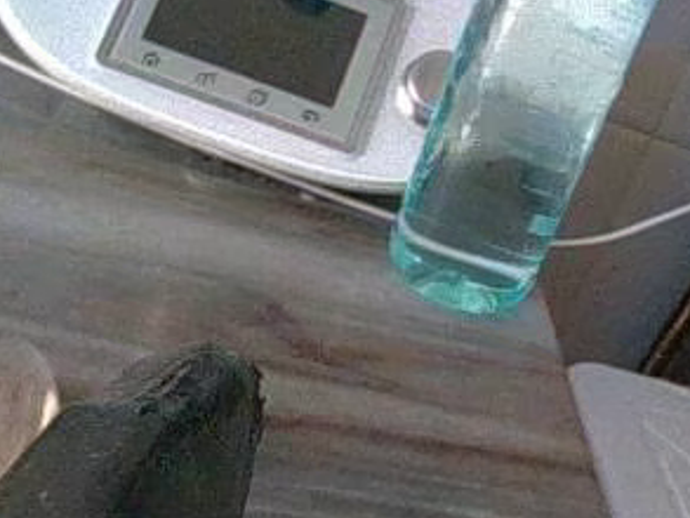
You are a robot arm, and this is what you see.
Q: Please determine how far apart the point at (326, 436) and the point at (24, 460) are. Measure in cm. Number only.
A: 23.4
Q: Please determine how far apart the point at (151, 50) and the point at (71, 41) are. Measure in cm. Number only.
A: 3.4
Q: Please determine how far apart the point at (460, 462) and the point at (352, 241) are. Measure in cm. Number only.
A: 15.2
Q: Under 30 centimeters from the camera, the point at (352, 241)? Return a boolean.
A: False
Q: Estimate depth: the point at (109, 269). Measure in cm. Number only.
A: 36.0
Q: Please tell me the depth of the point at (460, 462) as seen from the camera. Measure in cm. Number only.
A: 31.4
